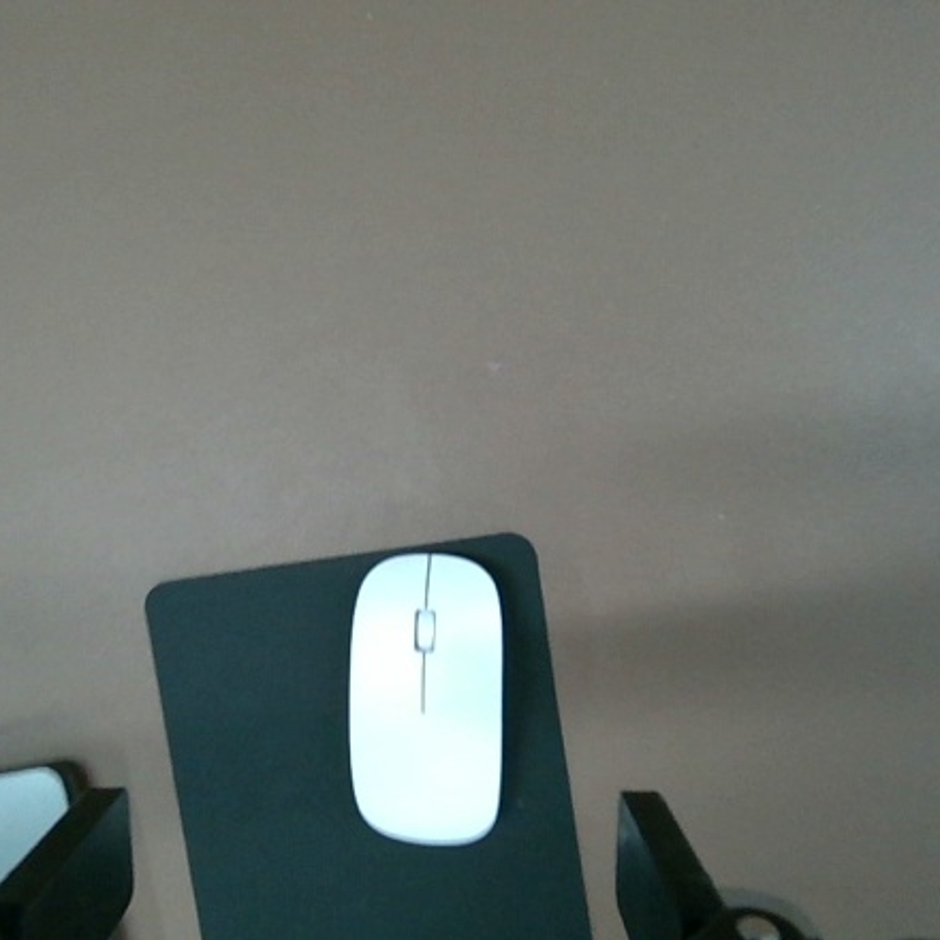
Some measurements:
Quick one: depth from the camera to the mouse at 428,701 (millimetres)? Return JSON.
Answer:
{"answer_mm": 302}
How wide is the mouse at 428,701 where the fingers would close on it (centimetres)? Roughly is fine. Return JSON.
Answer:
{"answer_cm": 6}
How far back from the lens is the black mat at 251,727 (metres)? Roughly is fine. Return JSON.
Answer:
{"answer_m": 0.34}
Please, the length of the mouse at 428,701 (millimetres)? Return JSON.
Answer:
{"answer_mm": 113}
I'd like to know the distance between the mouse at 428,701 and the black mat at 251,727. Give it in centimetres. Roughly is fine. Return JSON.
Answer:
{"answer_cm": 8}
